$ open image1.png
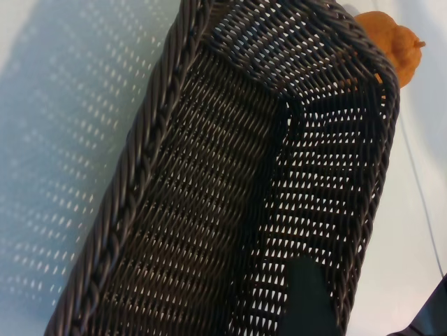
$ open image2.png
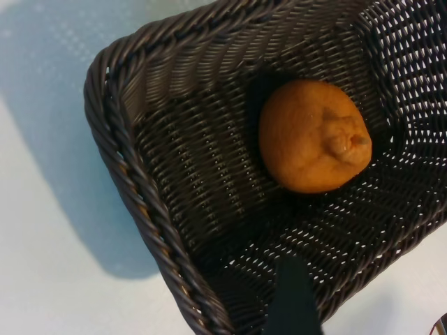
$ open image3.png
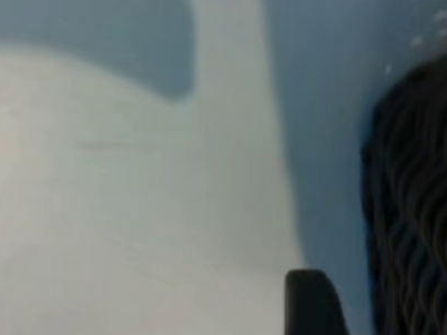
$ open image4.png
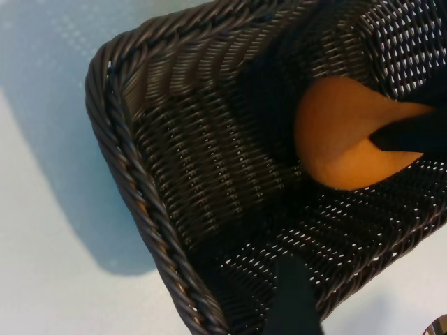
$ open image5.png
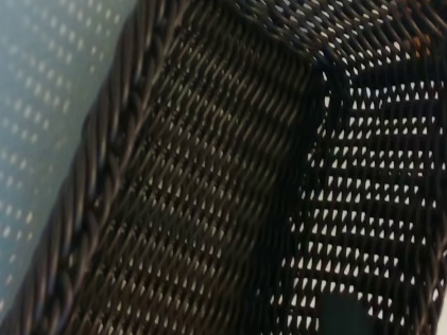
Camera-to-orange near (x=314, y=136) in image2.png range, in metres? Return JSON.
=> {"value_m": 0.288}
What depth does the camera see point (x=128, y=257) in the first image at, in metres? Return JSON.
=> {"value_m": 0.269}
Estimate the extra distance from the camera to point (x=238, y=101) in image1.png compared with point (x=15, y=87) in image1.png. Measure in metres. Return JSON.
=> {"value_m": 0.085}
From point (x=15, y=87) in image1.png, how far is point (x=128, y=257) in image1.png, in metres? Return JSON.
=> {"value_m": 0.140}
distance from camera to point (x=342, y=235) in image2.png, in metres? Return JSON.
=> {"value_m": 0.295}
